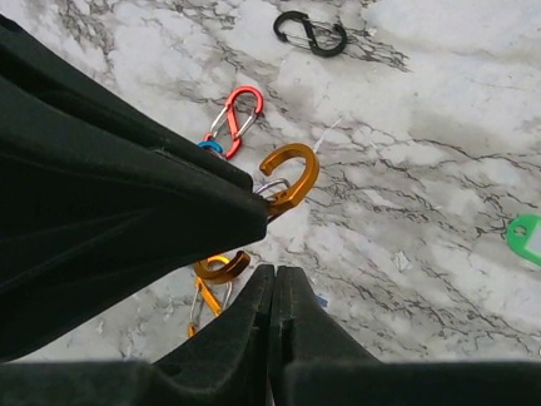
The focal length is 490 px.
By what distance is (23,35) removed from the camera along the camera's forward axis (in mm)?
107

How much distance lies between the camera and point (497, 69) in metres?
0.276

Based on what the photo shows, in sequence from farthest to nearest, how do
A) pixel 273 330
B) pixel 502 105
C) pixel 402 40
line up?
pixel 402 40 > pixel 502 105 > pixel 273 330

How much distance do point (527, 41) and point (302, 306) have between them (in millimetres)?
251

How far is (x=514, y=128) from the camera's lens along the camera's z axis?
26.2 centimetres

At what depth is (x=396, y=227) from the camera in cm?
26.0

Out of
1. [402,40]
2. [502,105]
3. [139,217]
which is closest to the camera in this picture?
[139,217]

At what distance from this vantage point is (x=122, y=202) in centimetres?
11.4

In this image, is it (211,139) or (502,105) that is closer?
(502,105)

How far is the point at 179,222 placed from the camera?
12.6cm

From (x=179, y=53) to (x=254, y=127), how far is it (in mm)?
84

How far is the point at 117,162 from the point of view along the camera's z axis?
0.102 metres

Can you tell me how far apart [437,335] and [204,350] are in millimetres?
183

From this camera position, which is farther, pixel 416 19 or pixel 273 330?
pixel 416 19

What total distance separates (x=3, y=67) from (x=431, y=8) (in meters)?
0.271

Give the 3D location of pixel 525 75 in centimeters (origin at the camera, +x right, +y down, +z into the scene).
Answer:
(14.4, -7.2, 27.0)

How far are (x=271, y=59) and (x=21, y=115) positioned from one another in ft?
0.813

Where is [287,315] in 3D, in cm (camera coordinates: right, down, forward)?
(0.4, 2.3, 10.1)

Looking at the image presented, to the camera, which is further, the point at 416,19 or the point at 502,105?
the point at 416,19

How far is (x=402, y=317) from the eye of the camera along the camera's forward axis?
0.243 m

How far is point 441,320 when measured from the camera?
23.8 cm

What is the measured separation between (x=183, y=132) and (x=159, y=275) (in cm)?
19.6

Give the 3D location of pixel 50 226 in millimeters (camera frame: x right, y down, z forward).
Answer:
(-48, 5, 111)
